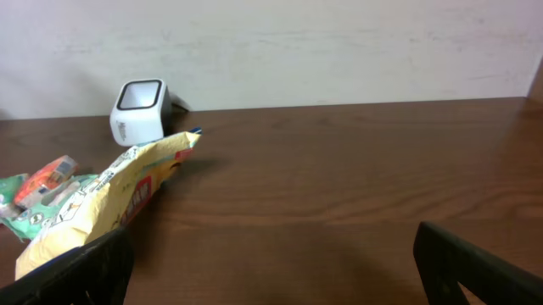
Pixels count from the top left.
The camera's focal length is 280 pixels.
**Question:** Would the gripper's fingertips need to travel more than 5 inches in a straight line to reach the yellowish packet near x=103, y=204?
(a) No (b) Yes
**Answer:** b

**Question:** For the gripper to distance itself from the teal wipes packet near x=35, y=219, does it need to move left or right?
(a) right (b) left
**Answer:** a

**Question:** If the gripper moves 9 inches forward, will its fingertips overshoot the teal wipes packet near x=35, y=219?
(a) No (b) Yes
**Answer:** b

